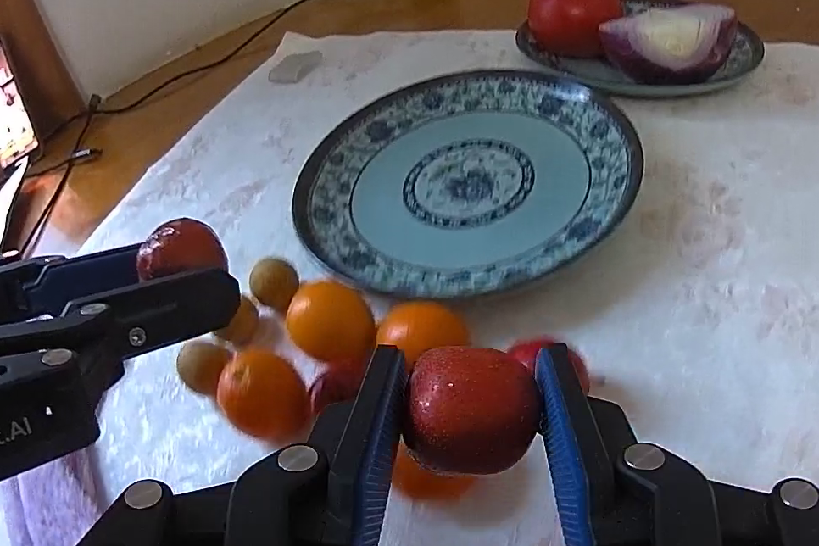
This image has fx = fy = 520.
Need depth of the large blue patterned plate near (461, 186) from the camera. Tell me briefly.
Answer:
Roughly 263 millimetres from the viewpoint.
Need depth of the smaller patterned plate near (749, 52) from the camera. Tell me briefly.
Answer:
Roughly 306 millimetres from the viewpoint.
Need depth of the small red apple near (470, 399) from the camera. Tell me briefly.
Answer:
Roughly 100 millimetres from the viewpoint.
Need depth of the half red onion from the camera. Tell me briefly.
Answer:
Roughly 255 millimetres from the viewpoint.
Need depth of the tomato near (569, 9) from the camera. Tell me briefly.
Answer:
Roughly 315 millimetres from the viewpoint.
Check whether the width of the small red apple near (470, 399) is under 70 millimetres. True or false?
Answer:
true
